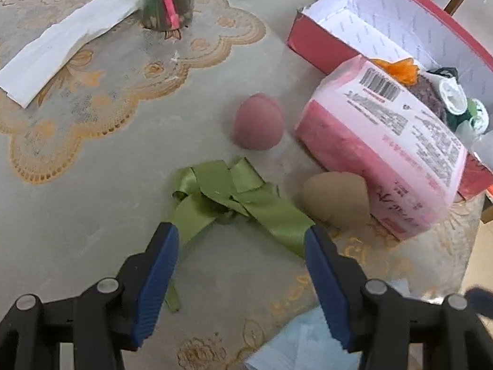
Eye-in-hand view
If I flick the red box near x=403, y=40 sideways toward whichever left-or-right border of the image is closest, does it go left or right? right
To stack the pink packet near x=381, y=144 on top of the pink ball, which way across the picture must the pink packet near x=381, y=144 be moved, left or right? left
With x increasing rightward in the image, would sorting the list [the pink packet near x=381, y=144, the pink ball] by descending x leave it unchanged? yes
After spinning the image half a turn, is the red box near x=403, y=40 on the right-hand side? no
